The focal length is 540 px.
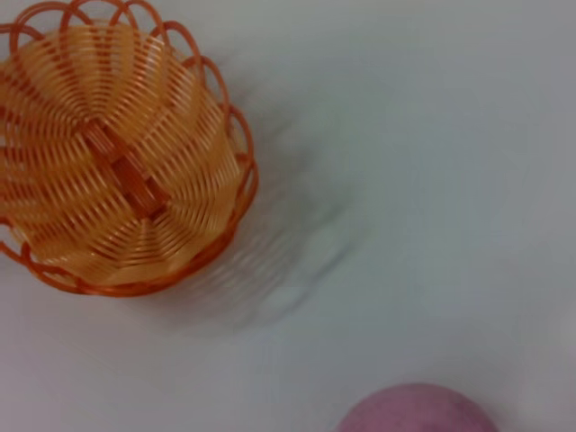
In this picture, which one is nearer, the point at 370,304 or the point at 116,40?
the point at 370,304

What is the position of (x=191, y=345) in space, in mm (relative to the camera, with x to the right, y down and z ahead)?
(-45, 56, 241)

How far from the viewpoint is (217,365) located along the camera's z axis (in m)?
0.236

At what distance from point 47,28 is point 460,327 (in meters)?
0.300

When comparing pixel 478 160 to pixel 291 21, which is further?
pixel 291 21

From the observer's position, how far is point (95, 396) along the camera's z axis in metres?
0.235

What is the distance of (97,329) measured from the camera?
9.81 inches

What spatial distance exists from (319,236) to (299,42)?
0.129 meters

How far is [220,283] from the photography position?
25.4cm

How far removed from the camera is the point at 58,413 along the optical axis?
0.233 meters

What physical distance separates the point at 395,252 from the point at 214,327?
89 millimetres

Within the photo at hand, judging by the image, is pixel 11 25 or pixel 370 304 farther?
pixel 11 25

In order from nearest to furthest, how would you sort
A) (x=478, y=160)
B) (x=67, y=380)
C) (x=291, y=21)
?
(x=67, y=380) → (x=478, y=160) → (x=291, y=21)

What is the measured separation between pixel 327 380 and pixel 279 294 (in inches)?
1.72

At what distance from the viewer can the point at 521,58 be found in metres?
0.300

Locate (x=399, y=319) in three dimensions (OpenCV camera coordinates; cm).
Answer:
(4.6, 4.5, 23.7)

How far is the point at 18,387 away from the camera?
0.240m

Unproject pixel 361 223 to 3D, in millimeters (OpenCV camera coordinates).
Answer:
(33, 3, 262)

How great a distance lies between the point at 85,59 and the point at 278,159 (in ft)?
0.400

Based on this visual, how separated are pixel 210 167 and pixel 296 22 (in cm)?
12.0

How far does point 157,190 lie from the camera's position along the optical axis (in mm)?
274

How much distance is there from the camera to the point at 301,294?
24.8cm

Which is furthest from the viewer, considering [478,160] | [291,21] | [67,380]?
[291,21]
